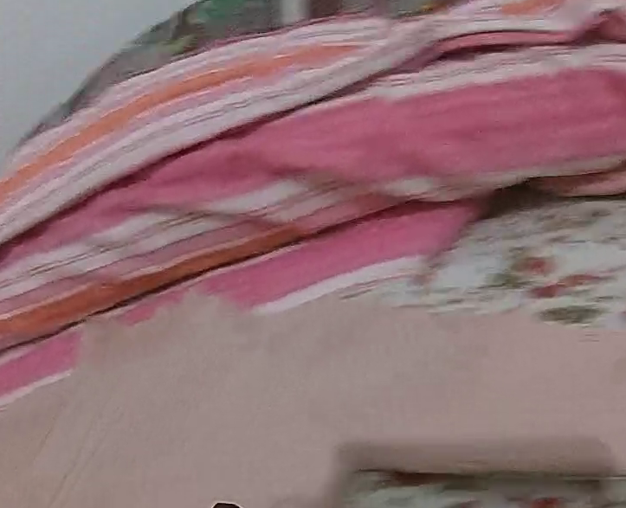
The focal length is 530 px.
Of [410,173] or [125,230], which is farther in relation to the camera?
[125,230]

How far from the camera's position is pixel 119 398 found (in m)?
0.35

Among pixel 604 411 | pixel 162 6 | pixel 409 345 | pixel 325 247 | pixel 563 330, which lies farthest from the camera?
pixel 162 6

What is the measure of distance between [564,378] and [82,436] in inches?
12.02

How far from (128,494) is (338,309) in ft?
0.60

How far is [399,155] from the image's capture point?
384 mm

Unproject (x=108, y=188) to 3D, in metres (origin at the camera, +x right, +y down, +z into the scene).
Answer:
(-0.188, -0.065, 0.461)

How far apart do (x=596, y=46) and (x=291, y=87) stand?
232 millimetres

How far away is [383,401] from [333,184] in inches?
7.95

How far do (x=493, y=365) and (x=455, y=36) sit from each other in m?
0.27

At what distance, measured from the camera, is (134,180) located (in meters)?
0.45

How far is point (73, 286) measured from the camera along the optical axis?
1.618 feet

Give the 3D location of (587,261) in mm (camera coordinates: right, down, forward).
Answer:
(170, 0, 304)

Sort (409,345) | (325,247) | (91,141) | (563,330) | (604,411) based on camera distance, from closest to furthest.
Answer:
(604,411)
(563,330)
(409,345)
(325,247)
(91,141)

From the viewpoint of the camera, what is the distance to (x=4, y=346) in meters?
0.56

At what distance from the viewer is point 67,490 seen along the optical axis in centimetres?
27.0

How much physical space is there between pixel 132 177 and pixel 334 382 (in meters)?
0.28

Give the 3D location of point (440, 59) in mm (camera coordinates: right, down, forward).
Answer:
(92, -159, 402)

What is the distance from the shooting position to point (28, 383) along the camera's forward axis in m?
0.49

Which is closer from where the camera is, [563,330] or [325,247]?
[563,330]

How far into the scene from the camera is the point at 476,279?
0.34 m

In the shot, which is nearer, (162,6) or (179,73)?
(179,73)

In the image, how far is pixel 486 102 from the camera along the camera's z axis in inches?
14.35
